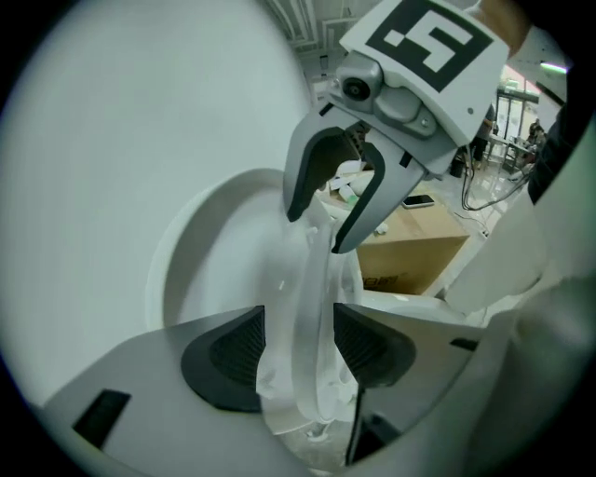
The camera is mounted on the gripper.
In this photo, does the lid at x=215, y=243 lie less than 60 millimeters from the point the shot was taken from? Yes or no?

No

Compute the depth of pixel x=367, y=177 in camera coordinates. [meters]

It's roughly 0.598 meters from the lens.

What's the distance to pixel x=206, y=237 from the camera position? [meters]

Somewhere near 0.103 meters.

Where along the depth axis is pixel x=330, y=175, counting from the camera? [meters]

About 0.137 meters.

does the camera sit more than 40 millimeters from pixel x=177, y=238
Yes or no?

Yes

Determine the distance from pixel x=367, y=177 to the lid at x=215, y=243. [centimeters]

~68.6 centimeters

